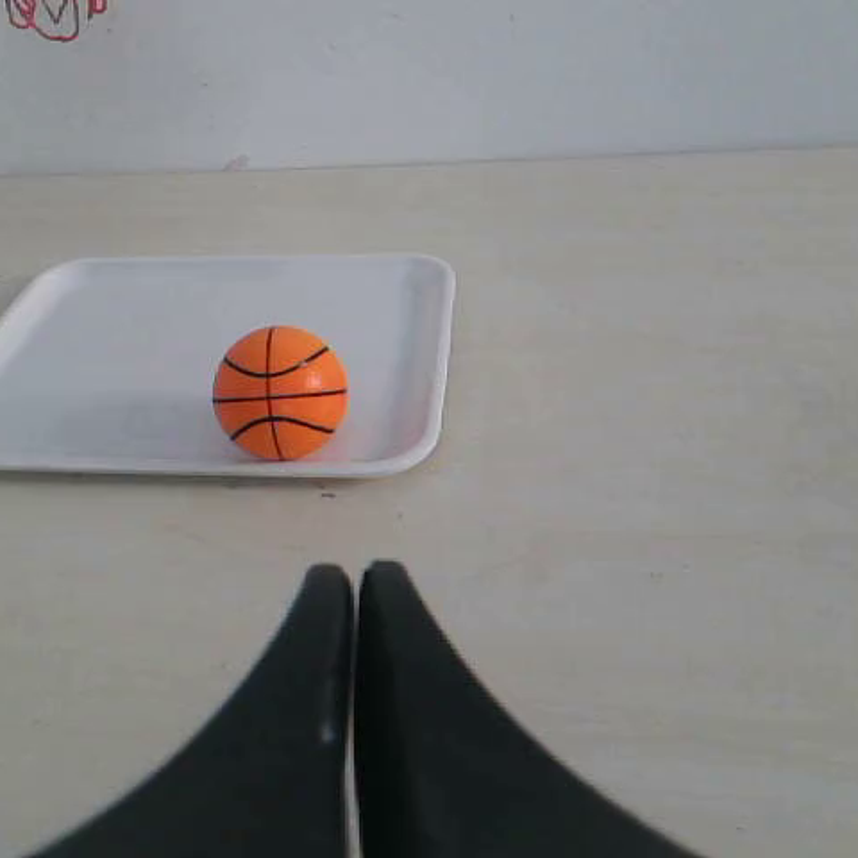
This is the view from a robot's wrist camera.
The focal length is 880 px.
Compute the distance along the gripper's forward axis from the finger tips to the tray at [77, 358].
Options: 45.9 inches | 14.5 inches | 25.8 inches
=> 14.5 inches
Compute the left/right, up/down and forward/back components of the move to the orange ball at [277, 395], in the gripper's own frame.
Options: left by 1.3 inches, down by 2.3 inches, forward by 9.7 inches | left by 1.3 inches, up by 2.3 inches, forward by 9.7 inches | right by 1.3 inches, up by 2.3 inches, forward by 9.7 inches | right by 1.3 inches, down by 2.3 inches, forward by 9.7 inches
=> left by 1.3 inches, down by 2.3 inches, forward by 9.7 inches
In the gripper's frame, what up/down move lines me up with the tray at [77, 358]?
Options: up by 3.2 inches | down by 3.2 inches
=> down by 3.2 inches
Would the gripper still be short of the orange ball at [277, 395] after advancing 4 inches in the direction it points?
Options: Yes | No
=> Yes
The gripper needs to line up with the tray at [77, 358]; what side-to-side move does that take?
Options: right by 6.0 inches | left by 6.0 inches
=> left by 6.0 inches
